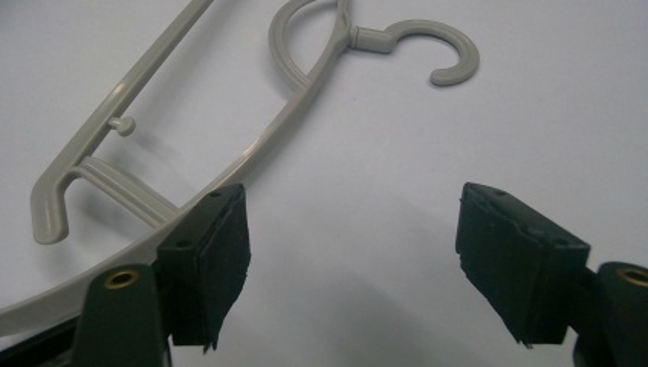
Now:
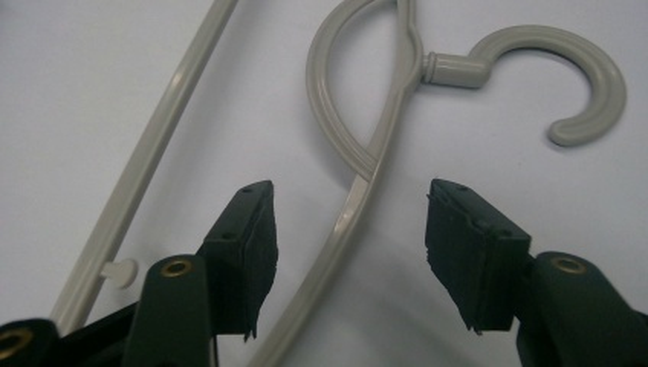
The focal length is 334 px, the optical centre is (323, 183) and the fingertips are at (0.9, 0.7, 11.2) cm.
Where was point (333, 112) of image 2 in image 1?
[286, 54]
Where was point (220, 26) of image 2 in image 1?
[206, 5]
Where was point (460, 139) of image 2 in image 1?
[372, 81]
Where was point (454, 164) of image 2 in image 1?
[367, 96]
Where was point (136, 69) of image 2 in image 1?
[136, 28]
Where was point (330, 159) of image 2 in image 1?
[280, 85]
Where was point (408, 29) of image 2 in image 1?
[343, 14]
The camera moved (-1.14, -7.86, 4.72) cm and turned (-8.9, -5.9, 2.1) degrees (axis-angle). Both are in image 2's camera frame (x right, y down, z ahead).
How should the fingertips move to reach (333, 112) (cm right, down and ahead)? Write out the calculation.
In image 1: (286, 54)
Lens distortion: small
Corrected for the turn = (286, 54) rotated by (8.9, 5.9, -2.1) degrees = (313, -8)
Disparity in y = -8 - 112 = -120 px
Pixels from centre = -8 - 183 = -191 px
Depth = (focal length · move down - pixels from centre · move ahead) / disparity = (334 · (-7.86) - (-191) · 4.72) / (-120) = (-2625.24 - (-901.52)) / (-120) = -1723.72 / (-120) = 14.4 cm
Right of the camera = (x - centre x) · depth / focal length = (333 - 323) · 14.4 / 334 = 0.4 cm
Down from the camera = (y - centre y) · depth / focal length = (112 - 183) · 14.4 / 334 = -3.1 cm
From the fingertips = (right, down, depth) - fingertips = (0.4, -3.1, 14.4) - (0.9, 0.7, 11.2) = (-0.5, -3.8, 3.2) cm
Between the fingers? no
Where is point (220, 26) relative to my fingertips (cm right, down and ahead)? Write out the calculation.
In image 1: (206, 5)
Lens distortion: small
Corrected for the turn = (206, 5) rotated by (8.9, 5.9, -2.1) degrees = (226, -56)
Disparity in y = -56 - 26 = -82 px
Pixels from centre = -56 - 183 = -239 px
Depth = (focal length · move down - pixels from centre · move ahead) / disparity = (334 · (-7.86) - (-239) · 4.72) / (-82) = (-2625.24 - (-1128.08)) / (-82) = -1497.16 / (-82) = 18.3 cm
Right of the camera = (x - centre x) · depth / focal length = (220 - 323) · 18.3 / 334 = -5.6 cm
Down from the camera = (y - centre y) · depth / focal length = (26 - 183) · 18.3 / 334 = -8.6 cm
From the fingertips = (right, down, depth) - fingertips = (-5.6, -8.6, 18.3) - (0.9, 0.7, 11.2) = (-6.5, -9.3, 7.1) cm
Between the fingers? no
